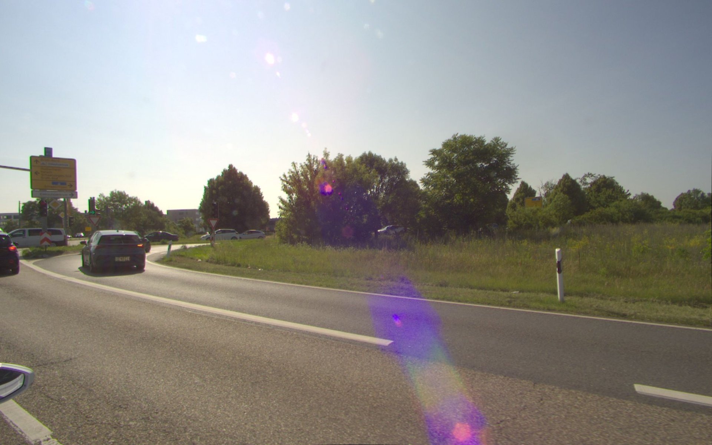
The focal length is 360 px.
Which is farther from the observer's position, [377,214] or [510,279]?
[377,214]

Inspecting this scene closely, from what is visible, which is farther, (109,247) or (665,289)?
(109,247)

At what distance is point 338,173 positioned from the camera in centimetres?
2665

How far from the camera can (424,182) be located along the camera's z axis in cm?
3854

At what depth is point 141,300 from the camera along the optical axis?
8.02 metres

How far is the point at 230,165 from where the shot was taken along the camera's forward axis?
53266 millimetres

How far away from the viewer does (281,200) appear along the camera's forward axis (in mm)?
28500

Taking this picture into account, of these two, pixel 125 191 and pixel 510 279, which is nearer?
pixel 510 279

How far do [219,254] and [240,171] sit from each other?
3967 centimetres

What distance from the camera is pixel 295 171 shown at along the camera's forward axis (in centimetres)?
2785

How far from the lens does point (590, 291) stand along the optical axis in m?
8.70

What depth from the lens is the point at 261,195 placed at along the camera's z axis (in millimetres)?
54921

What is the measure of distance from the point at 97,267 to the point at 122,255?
0.94 m

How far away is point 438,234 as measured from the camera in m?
32.9

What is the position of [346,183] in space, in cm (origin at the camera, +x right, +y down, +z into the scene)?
(-68, -324, 2651)

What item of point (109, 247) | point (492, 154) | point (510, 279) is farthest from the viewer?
point (492, 154)

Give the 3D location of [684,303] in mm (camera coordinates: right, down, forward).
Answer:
(6928, 1495, 7681)

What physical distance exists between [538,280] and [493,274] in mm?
1570

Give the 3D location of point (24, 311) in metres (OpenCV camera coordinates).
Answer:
(-6.26, 1.49, 6.86)

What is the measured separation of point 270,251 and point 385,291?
1261 centimetres

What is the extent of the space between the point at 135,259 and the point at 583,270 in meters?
15.8

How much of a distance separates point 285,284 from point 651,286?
966cm

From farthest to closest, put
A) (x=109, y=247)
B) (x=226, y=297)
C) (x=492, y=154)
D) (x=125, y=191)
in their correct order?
(x=125, y=191), (x=492, y=154), (x=109, y=247), (x=226, y=297)
